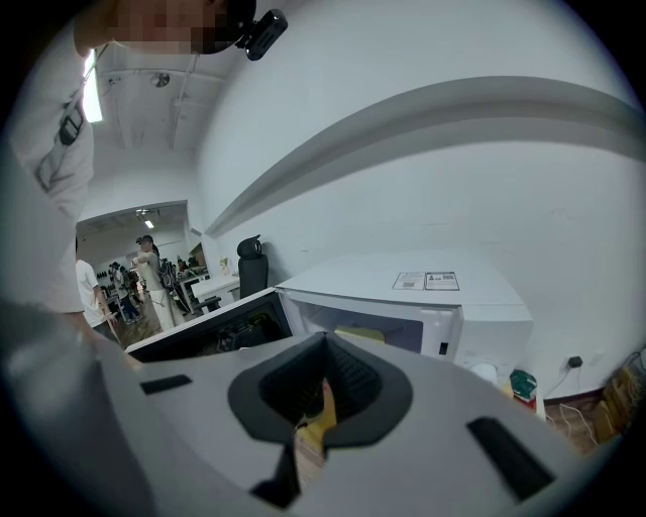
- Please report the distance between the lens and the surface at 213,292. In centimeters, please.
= 135.3
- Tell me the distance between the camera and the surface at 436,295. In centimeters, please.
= 17.0
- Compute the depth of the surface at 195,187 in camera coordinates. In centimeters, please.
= 213.9
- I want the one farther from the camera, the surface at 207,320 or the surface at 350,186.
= surface at 350,186
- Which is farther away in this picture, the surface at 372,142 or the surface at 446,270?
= surface at 372,142
